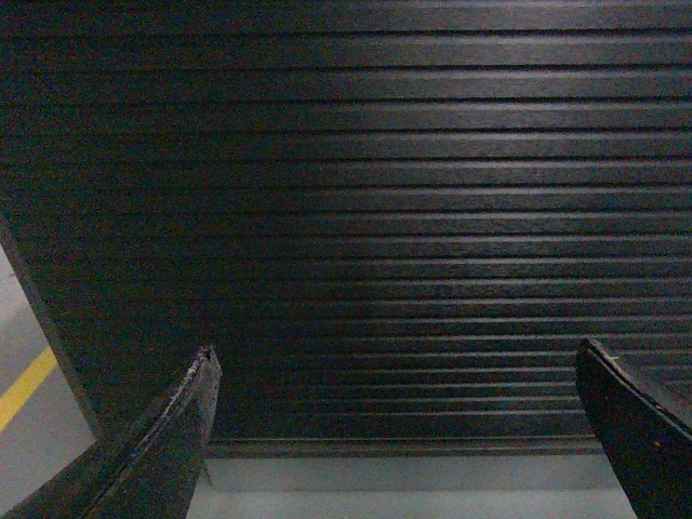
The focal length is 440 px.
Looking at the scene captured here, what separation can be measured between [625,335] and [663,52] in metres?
0.26

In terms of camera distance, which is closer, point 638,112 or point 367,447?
point 638,112

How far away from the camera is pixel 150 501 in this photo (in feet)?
0.24

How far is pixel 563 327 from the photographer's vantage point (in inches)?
17.14

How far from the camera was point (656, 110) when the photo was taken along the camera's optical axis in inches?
12.88

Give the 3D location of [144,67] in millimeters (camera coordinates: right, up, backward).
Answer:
(-152, 146, -311)

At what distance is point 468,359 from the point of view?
18.06 inches

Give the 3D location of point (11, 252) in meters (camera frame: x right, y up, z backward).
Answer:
(-0.305, 0.015, -0.383)

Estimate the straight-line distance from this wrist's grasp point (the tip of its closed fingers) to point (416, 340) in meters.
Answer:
0.35

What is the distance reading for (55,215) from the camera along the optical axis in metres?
0.37

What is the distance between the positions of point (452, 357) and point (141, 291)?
31.6 centimetres

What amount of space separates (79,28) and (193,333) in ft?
0.89

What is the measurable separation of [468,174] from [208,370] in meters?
0.30

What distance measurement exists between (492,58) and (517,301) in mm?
221

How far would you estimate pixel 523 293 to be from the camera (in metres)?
0.42

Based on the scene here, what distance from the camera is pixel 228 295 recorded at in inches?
16.24

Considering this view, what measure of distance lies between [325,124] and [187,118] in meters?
0.10

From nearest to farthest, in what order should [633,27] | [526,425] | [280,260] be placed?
[633,27] → [280,260] → [526,425]

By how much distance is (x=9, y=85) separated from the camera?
0.31m

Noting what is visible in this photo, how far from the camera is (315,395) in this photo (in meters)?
0.49

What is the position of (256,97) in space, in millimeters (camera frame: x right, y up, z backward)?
(-74, 128, -322)

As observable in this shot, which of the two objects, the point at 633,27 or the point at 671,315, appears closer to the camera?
the point at 633,27

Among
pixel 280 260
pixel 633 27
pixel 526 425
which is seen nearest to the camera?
pixel 633 27

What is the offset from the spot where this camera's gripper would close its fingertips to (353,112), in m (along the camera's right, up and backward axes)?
(-0.011, 0.141, -0.227)

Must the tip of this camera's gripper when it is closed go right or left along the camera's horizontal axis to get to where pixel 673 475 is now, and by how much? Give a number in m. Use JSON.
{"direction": "right", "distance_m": 0.044}

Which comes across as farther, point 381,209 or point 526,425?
point 526,425

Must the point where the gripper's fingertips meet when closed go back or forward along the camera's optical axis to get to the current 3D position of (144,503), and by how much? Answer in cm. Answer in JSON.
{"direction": "back", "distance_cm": 2.9}
